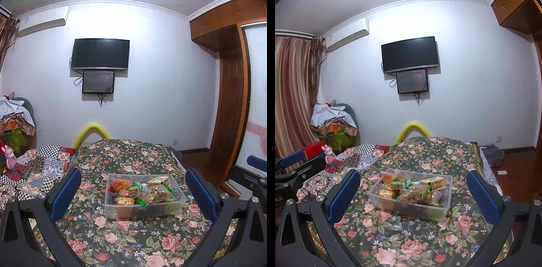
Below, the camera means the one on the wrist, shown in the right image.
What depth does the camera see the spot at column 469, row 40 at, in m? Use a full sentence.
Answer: The spot at column 469, row 40 has a depth from the camera of 1.196m.
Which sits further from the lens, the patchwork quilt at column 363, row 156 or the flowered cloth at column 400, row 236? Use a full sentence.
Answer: Of the flowered cloth at column 400, row 236 and the patchwork quilt at column 363, row 156, the one sitting further away is the patchwork quilt.
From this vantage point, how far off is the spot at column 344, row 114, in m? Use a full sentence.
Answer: The distance between the lens and the spot at column 344, row 114 is 1.667m.
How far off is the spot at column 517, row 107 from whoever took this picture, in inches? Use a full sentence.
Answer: The spot at column 517, row 107 sits 51.9in from the camera.
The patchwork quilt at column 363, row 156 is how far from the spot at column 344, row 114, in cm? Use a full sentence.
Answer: As the crow flies, the spot at column 344, row 114 to the patchwork quilt at column 363, row 156 is 85.0cm.
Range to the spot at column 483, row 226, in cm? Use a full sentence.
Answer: The spot at column 483, row 226 appears at a camera distance of 24.7cm.
